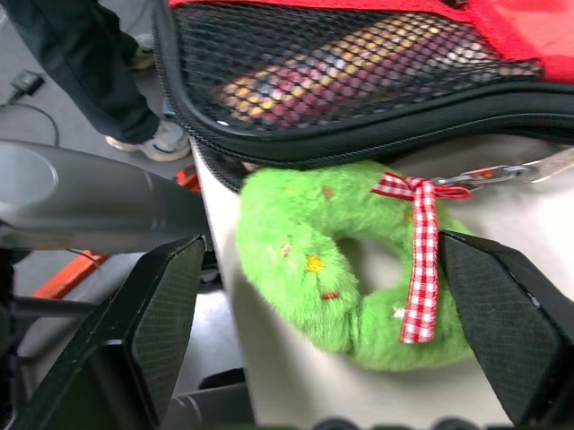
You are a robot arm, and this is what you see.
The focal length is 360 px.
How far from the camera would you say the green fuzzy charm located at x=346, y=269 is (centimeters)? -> 9.7 centimeters from the camera.
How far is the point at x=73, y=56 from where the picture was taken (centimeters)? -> Roughly 77.9 centimeters from the viewpoint.
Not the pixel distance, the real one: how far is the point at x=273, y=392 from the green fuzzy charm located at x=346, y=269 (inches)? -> roughly 1.8 inches
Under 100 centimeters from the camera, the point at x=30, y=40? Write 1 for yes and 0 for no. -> 1
